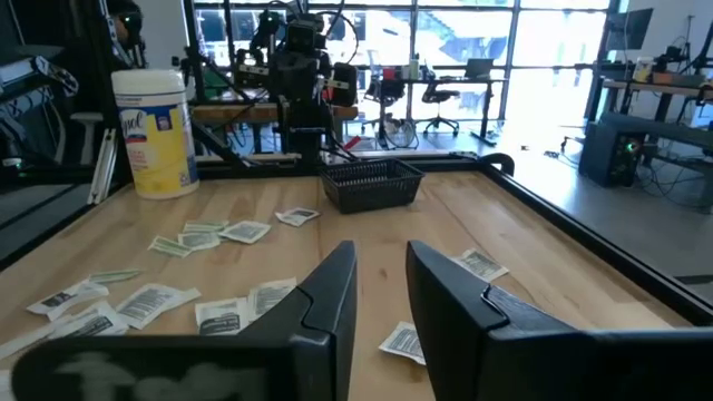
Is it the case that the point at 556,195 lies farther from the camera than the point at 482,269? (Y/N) Y.
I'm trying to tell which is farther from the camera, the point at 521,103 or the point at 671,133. It's the point at 521,103.
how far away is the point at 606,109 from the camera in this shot Looks like 11.7ft.
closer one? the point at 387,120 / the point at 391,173 the point at 391,173
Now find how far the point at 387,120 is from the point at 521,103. 5.5ft or so.
